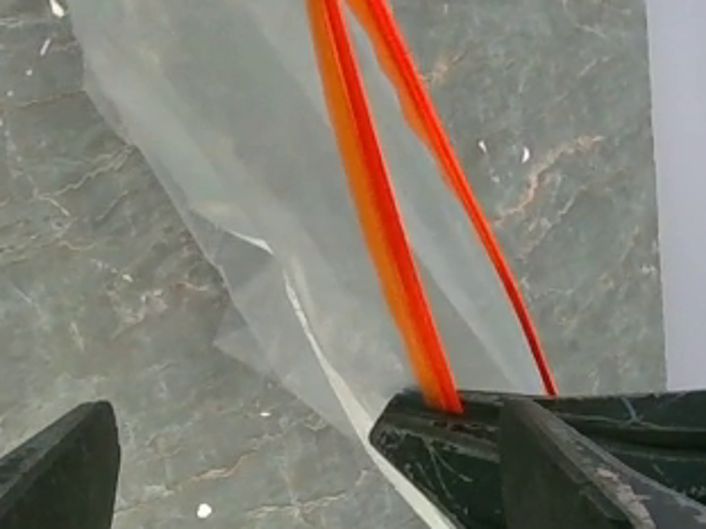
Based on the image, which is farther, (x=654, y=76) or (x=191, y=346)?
(x=654, y=76)

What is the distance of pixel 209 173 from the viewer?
393 mm

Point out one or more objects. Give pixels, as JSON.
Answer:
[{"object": "zip-top bag", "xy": [203, 57]}]

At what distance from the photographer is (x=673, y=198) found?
2.447ft

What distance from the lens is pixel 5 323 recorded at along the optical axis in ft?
1.097

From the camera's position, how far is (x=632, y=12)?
2.313 ft

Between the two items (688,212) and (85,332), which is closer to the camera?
(85,332)

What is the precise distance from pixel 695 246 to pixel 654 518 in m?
0.689

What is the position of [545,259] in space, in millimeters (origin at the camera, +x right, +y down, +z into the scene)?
(130, -2, 606)

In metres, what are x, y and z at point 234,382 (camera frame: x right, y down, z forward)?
(-0.056, 0.056, 0.412)

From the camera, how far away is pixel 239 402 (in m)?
0.414

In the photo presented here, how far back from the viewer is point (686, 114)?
2.420 ft

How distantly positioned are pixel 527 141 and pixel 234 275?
0.264m

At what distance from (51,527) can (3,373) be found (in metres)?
0.244

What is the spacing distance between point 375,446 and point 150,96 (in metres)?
0.228

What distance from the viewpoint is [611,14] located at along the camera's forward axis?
0.684 meters

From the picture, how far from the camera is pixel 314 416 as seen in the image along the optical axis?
17.64 inches

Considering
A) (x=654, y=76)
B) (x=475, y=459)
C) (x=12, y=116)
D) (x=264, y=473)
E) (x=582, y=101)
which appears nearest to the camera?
(x=475, y=459)
